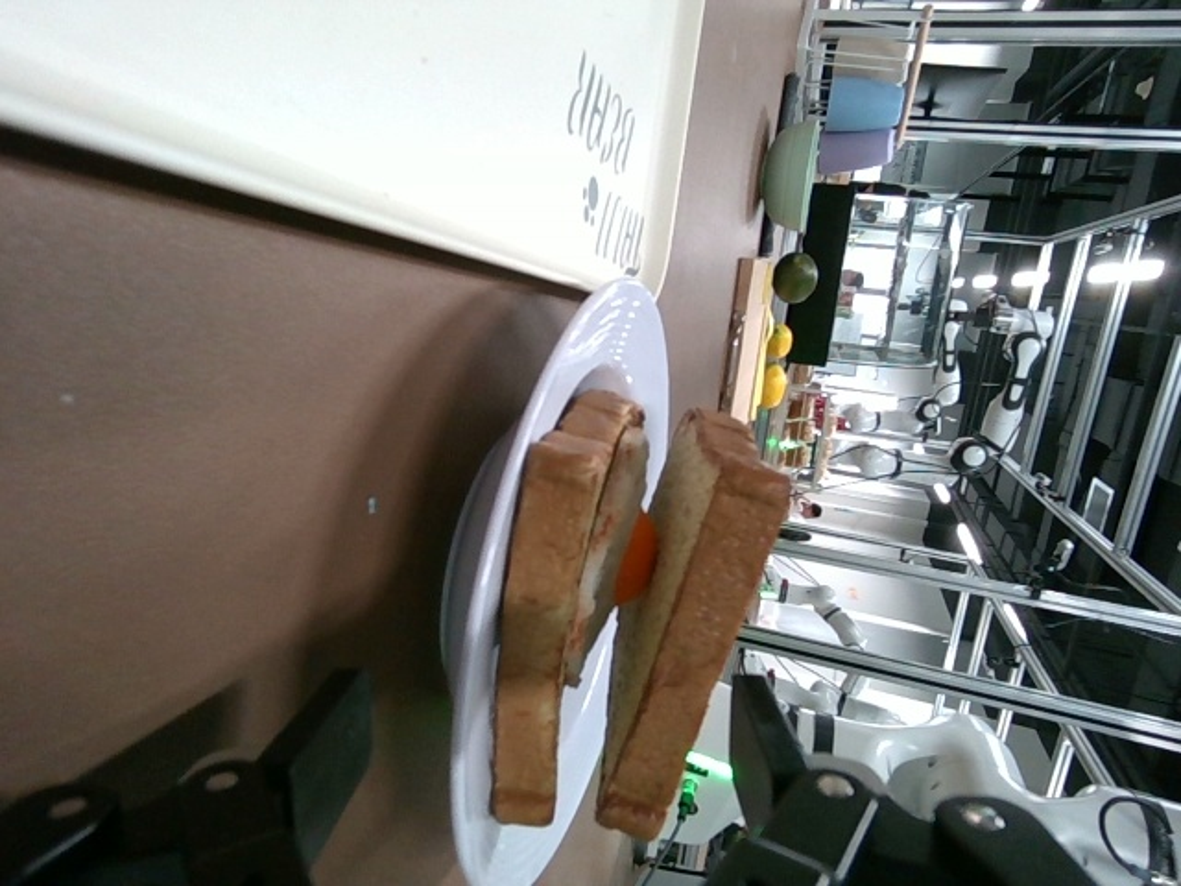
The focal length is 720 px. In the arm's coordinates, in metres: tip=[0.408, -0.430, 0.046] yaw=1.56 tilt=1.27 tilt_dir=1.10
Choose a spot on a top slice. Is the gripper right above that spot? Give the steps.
Top slice: at (692, 628)
Going straight down, the gripper lands at: (472, 700)
Offset right in the picture: about 0.044 m
Offset up in the picture: about -0.006 m (measured in the arm's xy plane; from this camera angle, the point appears above the landing spot)
Picture right, in the arm's axes = (cos(yaw), sin(yaw)) = (cos(1.56), sin(1.56)) = (0.011, 1.000)
Picture up, in the arm's axes = (-sin(yaw), cos(yaw)) = (-1.000, 0.011)
Move = offset right * picture right + offset up * picture up = 0.044 * (0.011, 1.000) + (-0.006) * (-1.000, 0.011) = (0.006, 0.044) m
Target = tip + move = (0.408, -0.430) + (0.006, 0.044) = (0.414, -0.386) m
Distance to move = sqrt(0.006^2 + 0.044^2) = 0.044 m
Lined up (within 0.02 m)? 0.044 >= 0.02, so no
